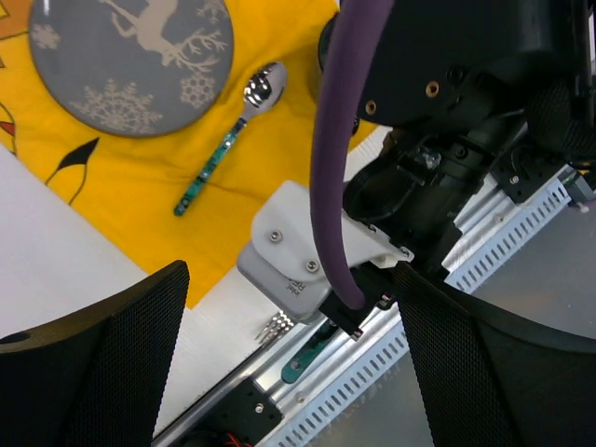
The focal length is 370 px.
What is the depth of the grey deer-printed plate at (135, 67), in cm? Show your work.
Actual size ~ 20.2 cm
Opposite edges: (36, 68), (229, 68)
Size in the image = 229 - 36 = 193 px
Distance from the camera = focal length * actual size / size in the image = 370 * 20.2 / 193 = 38.7 cm
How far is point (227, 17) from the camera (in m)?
0.406
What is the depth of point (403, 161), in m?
0.187
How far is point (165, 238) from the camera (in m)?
0.422
